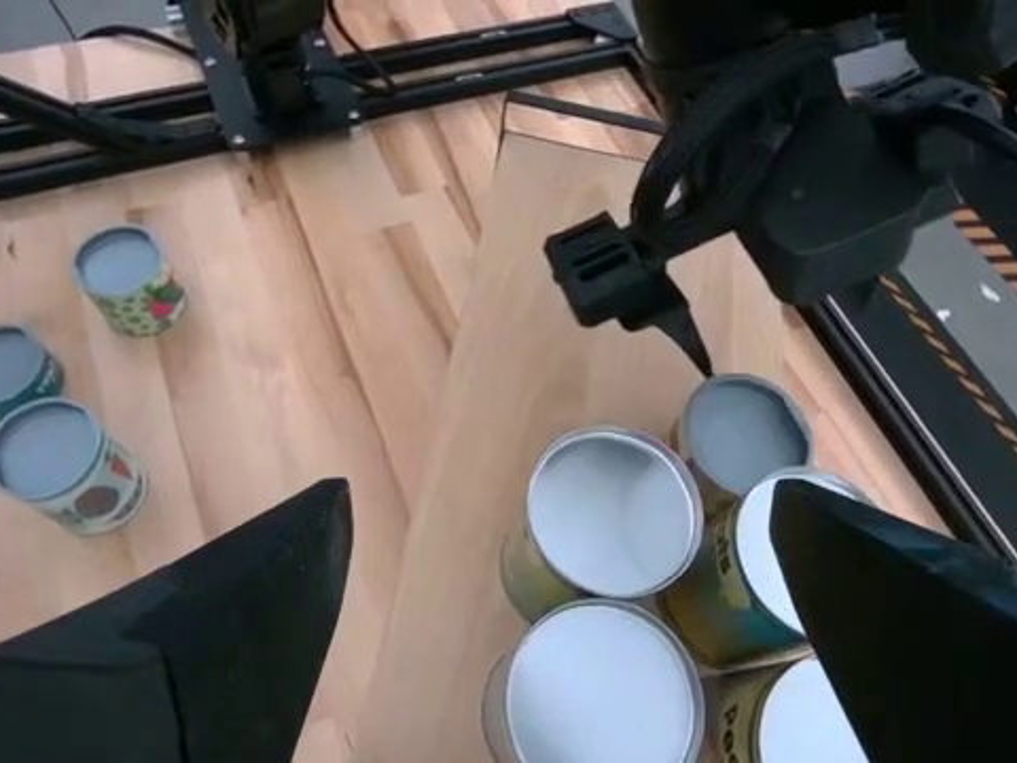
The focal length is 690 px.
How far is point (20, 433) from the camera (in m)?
0.42
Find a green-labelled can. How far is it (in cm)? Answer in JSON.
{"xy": [727, 607], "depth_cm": 27.1}
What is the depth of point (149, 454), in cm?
49.7
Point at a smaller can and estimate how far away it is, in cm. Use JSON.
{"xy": [1, 371], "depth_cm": 48.3}
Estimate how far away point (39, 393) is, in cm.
49.2
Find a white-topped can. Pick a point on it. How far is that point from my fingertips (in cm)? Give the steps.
Where the fingertips would meet: pixel (575, 504), depth ≈ 10.9 cm
White-topped can: pixel (604, 541), depth ≈ 25.8 cm
Ahead = object depth − fingertip depth = 25.8 − 10.9 = 14.9 cm
Right of the fingertips ≈ 2.5 cm
Down from the fingertips ≈ 3.9 cm
Total distance = √(ahead² + right² + down²) = √(14.9² + 2.5² + 3.9²) = 15.6 cm
